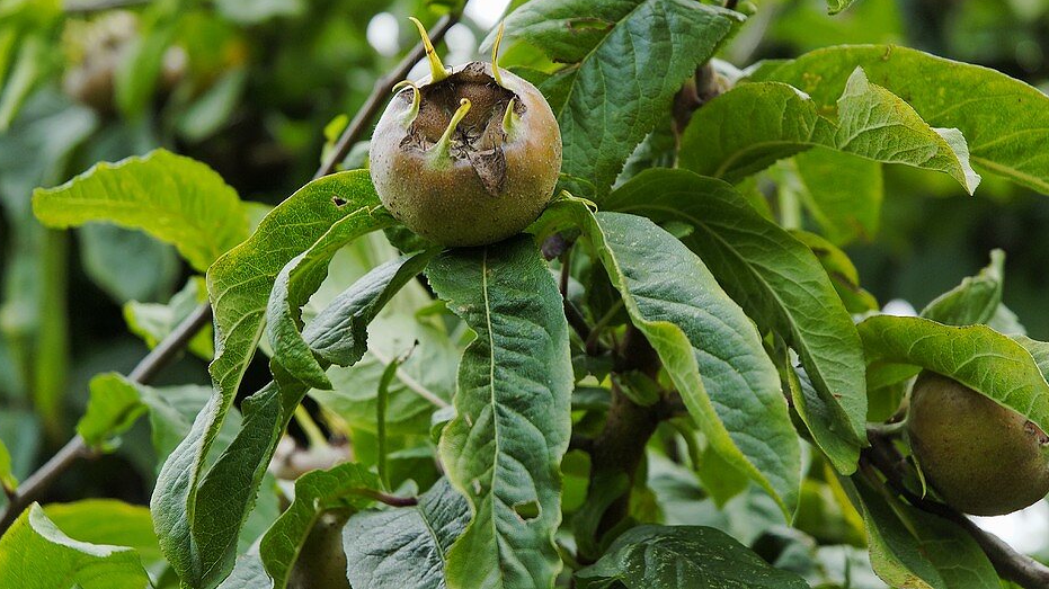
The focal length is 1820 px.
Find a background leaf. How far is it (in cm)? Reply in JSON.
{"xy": [153, 204], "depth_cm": 50.4}
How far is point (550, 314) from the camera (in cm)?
39.6
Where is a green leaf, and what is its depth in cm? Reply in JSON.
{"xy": [704, 349], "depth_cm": 38.5}
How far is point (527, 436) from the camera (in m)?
0.383
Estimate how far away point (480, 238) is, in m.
0.406
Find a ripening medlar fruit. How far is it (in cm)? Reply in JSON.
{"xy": [464, 153], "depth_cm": 39.6}
